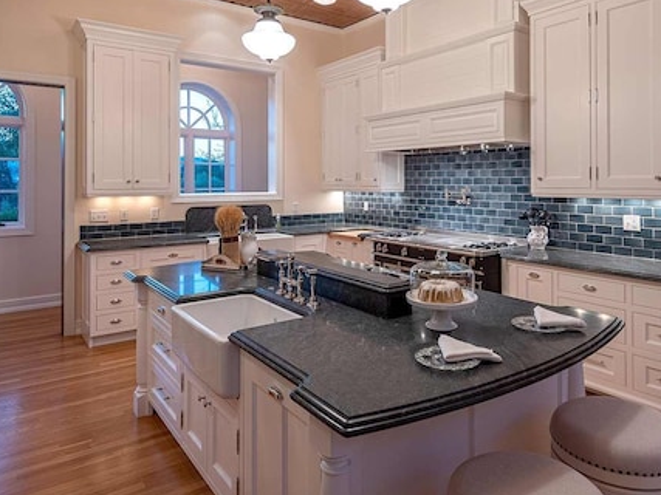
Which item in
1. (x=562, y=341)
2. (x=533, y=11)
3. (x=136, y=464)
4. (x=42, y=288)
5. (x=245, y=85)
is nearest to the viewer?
(x=562, y=341)

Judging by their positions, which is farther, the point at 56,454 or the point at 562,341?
the point at 56,454

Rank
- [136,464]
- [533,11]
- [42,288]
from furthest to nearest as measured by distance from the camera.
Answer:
[42,288] > [533,11] > [136,464]

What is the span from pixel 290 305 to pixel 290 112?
4230mm

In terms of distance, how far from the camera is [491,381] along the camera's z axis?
1358 millimetres

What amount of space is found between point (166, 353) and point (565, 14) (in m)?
3.32

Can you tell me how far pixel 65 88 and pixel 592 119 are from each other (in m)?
4.43

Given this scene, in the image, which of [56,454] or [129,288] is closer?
[56,454]

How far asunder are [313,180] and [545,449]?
15.8 feet

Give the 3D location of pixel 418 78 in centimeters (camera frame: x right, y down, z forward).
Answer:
(79, -151, 443)

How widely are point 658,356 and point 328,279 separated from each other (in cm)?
199

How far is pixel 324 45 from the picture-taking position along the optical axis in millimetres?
6177

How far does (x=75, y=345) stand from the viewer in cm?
474

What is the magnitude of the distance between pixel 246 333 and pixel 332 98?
4572 mm

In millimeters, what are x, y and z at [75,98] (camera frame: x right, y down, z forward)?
(-2302, -1368, 4813)

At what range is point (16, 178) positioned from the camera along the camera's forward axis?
6.18 meters

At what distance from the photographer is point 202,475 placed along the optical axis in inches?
98.1

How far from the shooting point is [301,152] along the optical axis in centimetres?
619

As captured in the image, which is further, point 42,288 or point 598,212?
point 42,288

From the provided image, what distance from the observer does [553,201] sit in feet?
12.8

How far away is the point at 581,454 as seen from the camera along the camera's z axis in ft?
5.16

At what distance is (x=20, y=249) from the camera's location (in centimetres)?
614

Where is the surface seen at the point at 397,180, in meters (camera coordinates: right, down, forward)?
(0.71, -0.72, 5.35)
